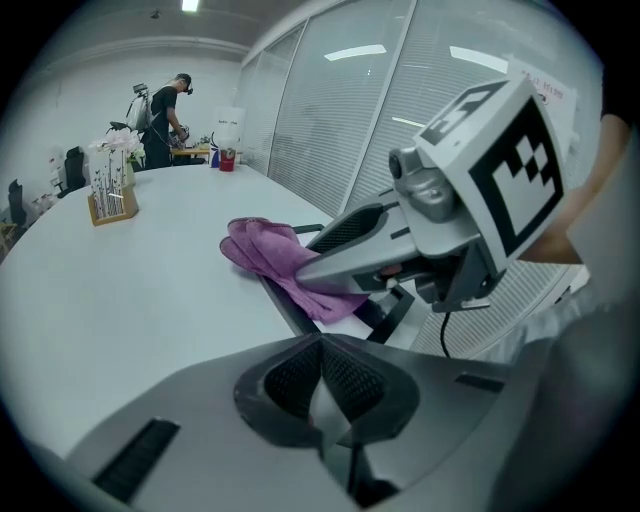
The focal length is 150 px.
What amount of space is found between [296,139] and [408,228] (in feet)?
4.57

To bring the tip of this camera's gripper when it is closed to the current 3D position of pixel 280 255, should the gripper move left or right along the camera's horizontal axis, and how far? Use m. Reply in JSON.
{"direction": "left", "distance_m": 0.045}

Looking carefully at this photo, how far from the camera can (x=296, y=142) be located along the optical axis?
1081 mm

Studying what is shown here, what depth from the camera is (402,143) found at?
565mm

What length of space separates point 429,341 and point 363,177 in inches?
38.90

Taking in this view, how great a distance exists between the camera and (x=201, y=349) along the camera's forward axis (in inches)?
3.30

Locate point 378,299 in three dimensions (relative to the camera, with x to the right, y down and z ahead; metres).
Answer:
(0.068, 0.051, 0.169)

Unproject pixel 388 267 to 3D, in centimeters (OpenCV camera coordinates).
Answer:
(4.9, 0.8, 10.4)

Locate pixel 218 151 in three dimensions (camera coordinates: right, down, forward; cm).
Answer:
(-44.6, -46.0, 50.5)

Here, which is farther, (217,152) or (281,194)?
(217,152)

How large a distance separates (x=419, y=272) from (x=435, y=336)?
0.86 metres

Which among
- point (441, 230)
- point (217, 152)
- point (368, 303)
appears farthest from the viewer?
point (217, 152)

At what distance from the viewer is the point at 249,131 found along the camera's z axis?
5.565 feet

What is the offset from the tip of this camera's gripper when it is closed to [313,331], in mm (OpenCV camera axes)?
(-14, 8, 6)

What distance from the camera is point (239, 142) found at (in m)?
0.49

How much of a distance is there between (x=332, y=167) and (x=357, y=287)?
3.226ft

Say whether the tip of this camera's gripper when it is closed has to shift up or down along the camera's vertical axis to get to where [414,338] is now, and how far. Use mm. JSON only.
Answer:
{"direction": "down", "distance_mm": 38}

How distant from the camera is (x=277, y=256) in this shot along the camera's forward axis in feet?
0.44

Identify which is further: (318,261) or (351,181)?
(351,181)

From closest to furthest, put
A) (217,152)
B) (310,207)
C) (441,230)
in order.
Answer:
1. (441,230)
2. (310,207)
3. (217,152)

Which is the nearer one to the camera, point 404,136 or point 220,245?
point 220,245

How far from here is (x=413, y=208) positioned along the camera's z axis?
0.328 ft

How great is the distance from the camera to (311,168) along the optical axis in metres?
1.04

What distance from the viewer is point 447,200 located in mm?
71

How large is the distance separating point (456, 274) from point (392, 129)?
33.18 inches

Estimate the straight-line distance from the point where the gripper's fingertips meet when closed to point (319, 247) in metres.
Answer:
0.08

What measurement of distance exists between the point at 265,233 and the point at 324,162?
101.0 cm
